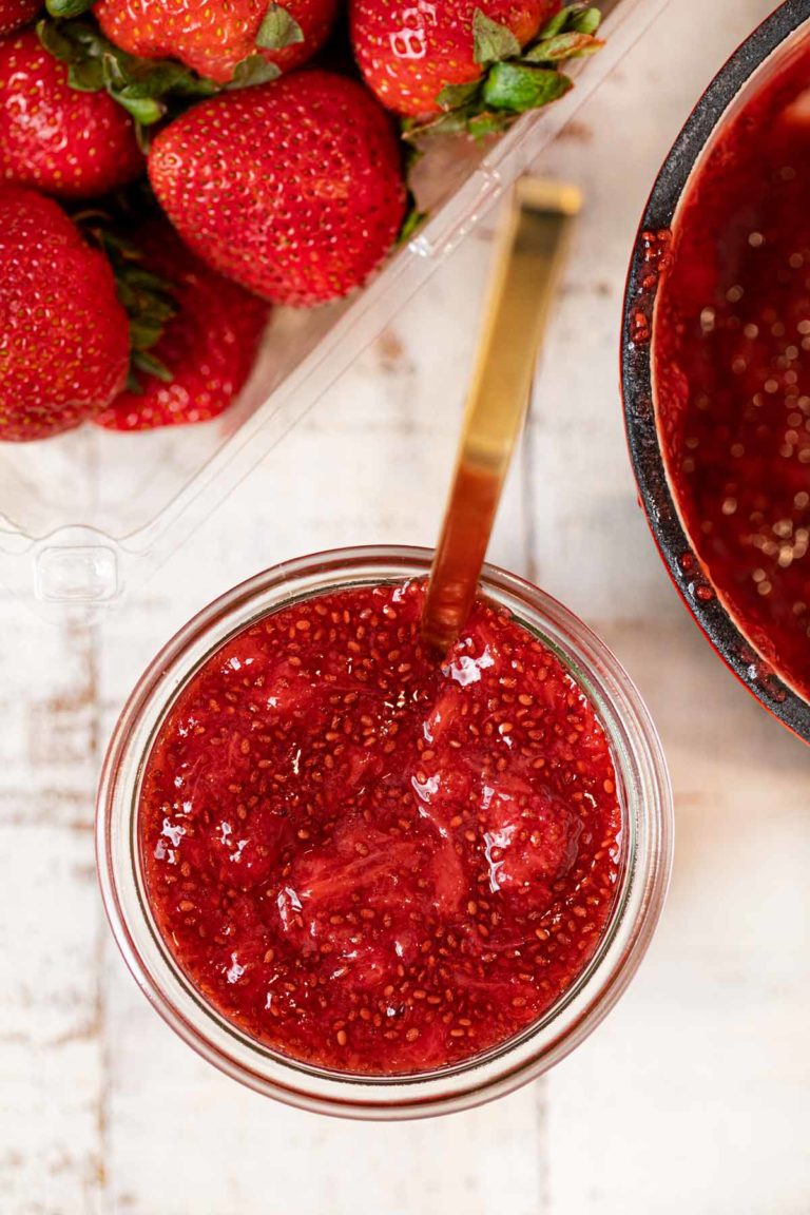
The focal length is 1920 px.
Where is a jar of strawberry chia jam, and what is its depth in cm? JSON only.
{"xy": [384, 834], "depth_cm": 32.4}
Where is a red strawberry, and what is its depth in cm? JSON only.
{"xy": [286, 185], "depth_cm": 33.9}
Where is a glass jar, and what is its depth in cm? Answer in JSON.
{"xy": [470, 1072], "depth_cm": 33.1}
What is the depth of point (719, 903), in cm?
36.5
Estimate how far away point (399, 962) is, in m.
0.33
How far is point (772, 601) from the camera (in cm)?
34.0
